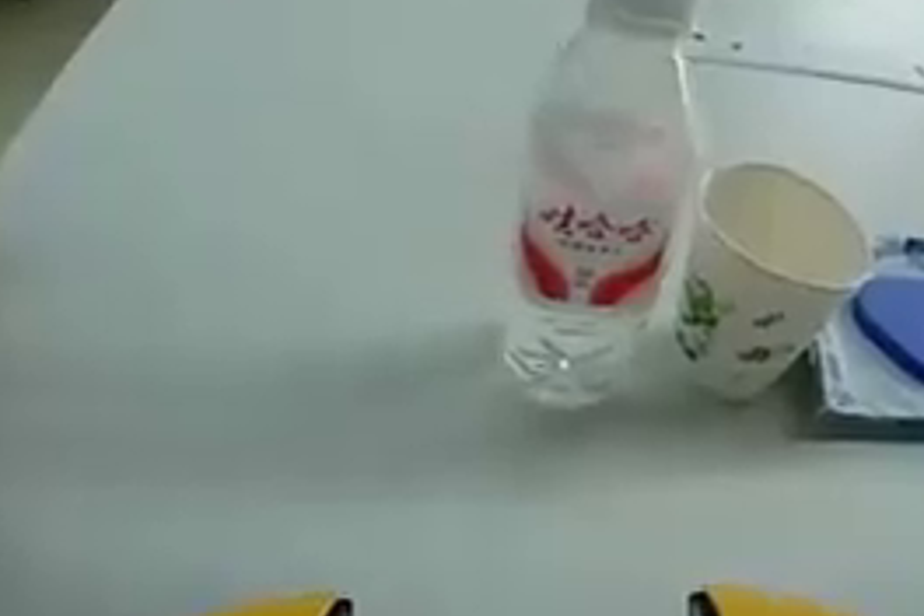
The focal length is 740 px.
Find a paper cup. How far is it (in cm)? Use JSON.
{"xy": [754, 299], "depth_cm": 25.6}
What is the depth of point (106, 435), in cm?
25.2
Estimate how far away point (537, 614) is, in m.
0.228
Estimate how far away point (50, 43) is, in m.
1.916
